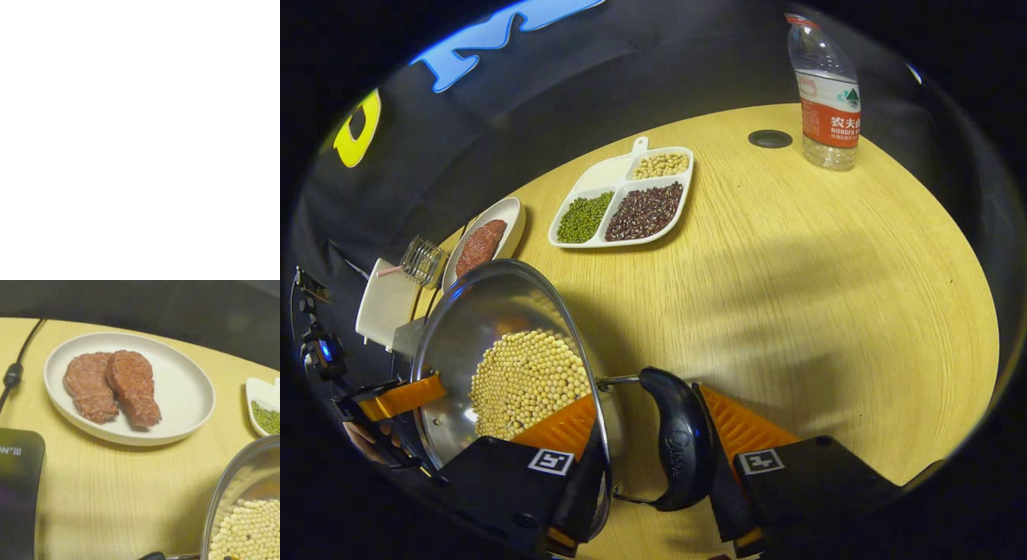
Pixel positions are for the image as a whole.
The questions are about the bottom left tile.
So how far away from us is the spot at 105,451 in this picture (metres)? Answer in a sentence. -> The depth of the spot at 105,451 is 0.232 metres.
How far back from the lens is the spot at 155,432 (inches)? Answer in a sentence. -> Along the camera's viewing axis, the spot at 155,432 is 10.1 inches out.
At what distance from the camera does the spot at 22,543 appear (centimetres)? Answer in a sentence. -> The spot at 22,543 sits 11.2 centimetres from the camera.
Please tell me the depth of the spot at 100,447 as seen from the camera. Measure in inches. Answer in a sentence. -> The estimated depth of the spot at 100,447 from the camera is 9.2 inches.
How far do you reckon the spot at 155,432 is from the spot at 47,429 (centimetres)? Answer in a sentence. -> From the spot at 155,432 to the spot at 47,429 it is 11.1 centimetres.
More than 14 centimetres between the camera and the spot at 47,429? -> Yes
